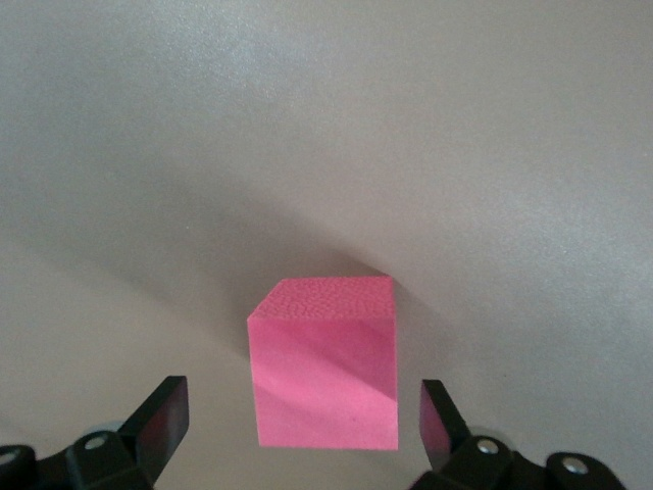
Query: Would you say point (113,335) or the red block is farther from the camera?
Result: point (113,335)
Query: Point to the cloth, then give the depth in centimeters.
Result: The camera can't see the cloth from here.
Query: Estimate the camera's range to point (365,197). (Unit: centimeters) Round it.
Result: 20 cm
